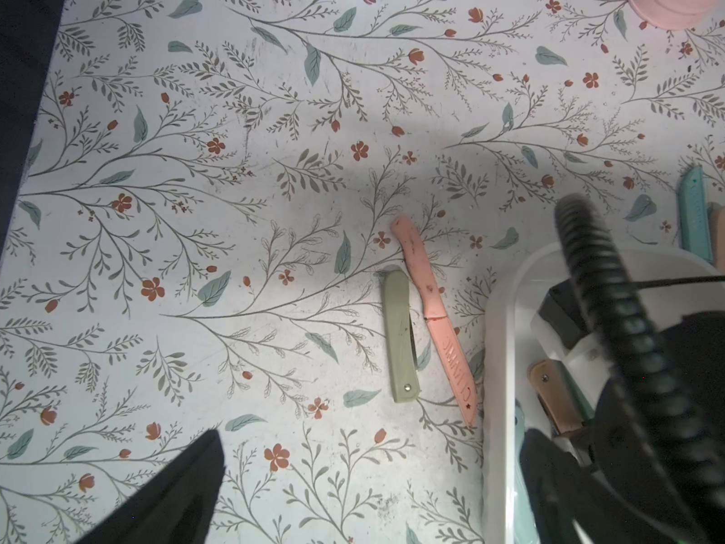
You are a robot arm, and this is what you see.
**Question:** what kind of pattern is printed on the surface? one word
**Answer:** Floral

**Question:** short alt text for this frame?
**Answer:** Two knives beside a white bin

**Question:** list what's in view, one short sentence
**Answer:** A green folded knife, a pink knife, a white bin with some items in it, a few objects at the right edge, and dark gripper parts over a patterned surface.

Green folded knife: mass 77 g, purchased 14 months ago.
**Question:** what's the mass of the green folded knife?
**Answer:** The green folded knife has a mass of 77 g.

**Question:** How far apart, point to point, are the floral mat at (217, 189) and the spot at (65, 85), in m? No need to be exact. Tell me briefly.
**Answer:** The Euclidean distance from the floral mat at (217, 189) to the spot at (65, 85) measures 0.17 m.

